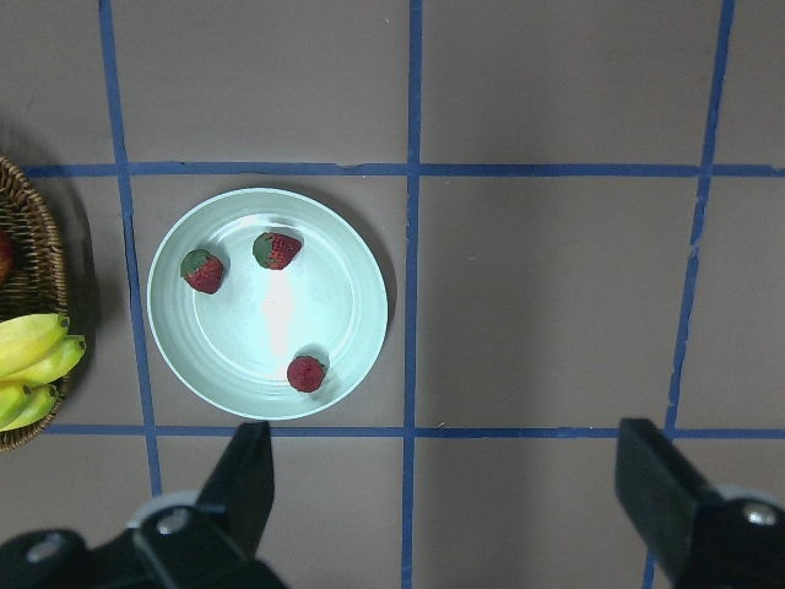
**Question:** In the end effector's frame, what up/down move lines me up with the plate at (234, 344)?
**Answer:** Move 7.5cm down.

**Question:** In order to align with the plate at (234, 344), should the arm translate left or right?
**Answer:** The answer is left.

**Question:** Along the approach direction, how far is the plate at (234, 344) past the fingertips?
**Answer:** Close to 32.6cm.

